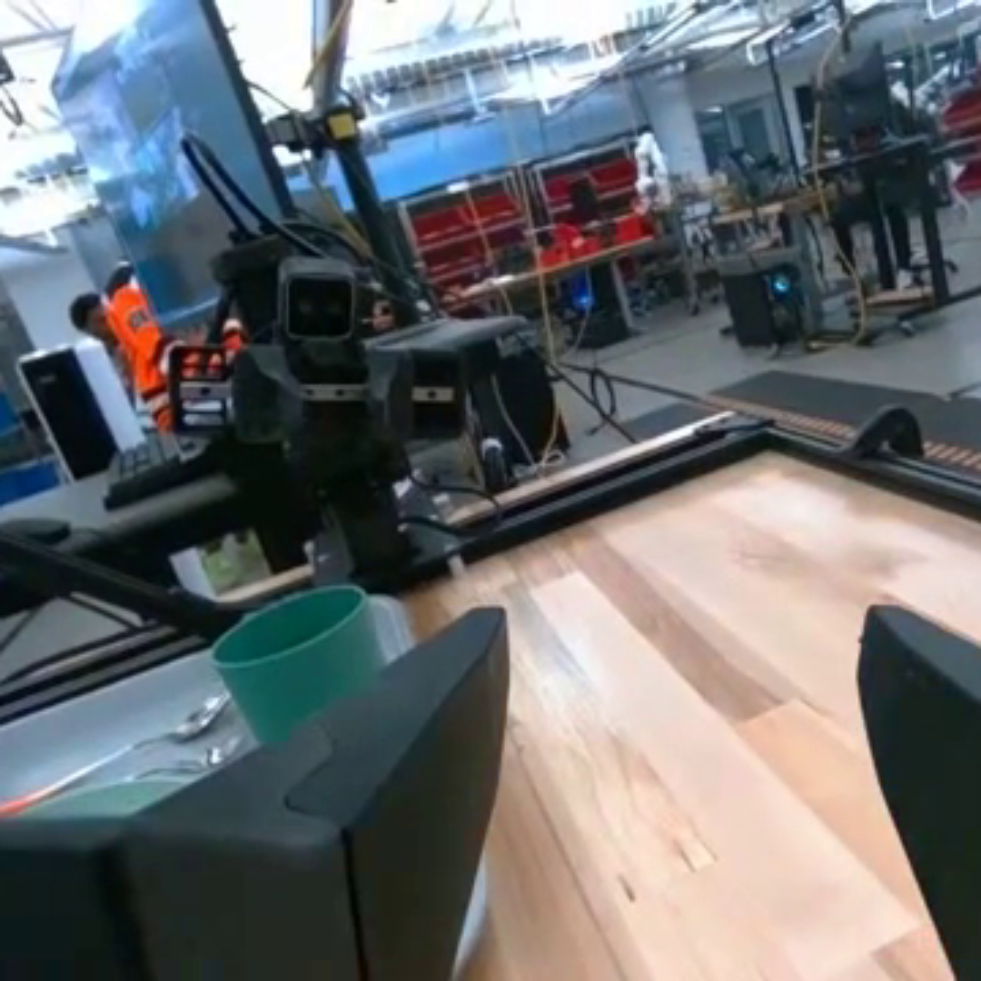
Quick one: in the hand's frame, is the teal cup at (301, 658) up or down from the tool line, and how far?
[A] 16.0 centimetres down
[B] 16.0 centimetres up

[A]

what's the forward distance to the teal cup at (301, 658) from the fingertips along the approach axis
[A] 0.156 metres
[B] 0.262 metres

[B]

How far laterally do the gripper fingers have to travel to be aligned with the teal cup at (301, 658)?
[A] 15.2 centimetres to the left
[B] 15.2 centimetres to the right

[A]

